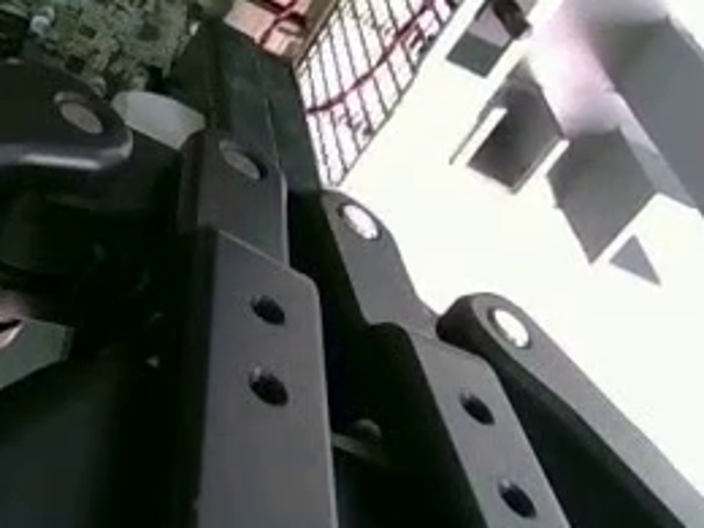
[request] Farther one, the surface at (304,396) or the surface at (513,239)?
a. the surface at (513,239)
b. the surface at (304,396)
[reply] a
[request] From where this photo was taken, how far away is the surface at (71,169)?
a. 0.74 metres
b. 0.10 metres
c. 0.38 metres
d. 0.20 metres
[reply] b
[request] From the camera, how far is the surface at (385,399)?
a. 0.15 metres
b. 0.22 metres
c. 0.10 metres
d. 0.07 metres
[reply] c
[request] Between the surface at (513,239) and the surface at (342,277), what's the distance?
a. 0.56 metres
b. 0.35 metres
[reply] b
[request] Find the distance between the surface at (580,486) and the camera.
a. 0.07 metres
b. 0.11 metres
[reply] b
